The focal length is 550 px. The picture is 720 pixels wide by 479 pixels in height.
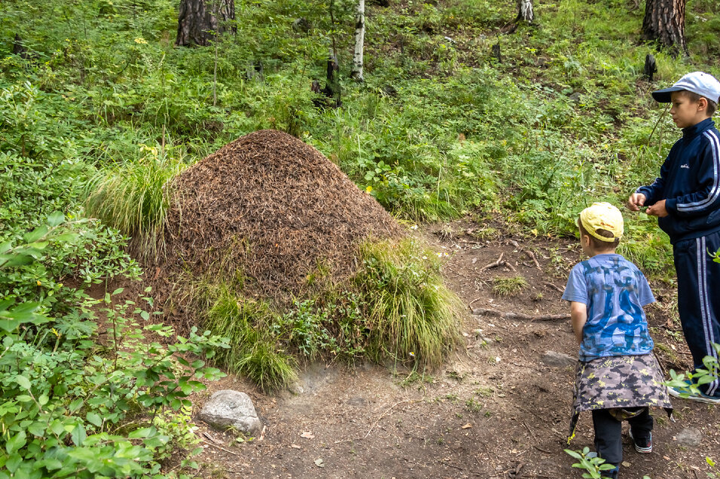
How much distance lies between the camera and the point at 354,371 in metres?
4.37

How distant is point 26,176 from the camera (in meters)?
3.94

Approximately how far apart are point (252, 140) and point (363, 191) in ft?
3.97

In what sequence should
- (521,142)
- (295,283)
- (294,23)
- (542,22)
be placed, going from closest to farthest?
1. (295,283)
2. (521,142)
3. (294,23)
4. (542,22)

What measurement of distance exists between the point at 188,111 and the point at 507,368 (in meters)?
4.70

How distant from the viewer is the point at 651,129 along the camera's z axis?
8218mm

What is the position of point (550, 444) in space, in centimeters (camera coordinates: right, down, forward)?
(132, 142, 373)

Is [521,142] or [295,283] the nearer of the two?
[295,283]

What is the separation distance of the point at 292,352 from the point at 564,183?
14.1 ft

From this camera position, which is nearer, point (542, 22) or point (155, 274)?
point (155, 274)

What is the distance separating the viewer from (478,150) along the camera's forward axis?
7431 millimetres

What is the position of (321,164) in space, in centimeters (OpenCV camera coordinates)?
(-37, -72, 543)

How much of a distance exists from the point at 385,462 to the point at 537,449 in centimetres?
106

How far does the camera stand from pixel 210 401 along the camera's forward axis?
12.3 feet

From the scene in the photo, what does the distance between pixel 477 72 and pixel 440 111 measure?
5.26 feet

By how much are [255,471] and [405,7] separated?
13740 millimetres

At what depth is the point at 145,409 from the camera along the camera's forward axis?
3421 millimetres

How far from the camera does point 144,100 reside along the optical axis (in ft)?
21.9

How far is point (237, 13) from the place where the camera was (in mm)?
11140

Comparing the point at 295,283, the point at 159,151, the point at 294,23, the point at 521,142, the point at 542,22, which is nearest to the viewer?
the point at 295,283

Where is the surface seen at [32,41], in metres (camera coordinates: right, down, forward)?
(-4.44, -2.68, 7.77)

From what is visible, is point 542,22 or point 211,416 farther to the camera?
point 542,22

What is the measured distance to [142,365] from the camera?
2.92m
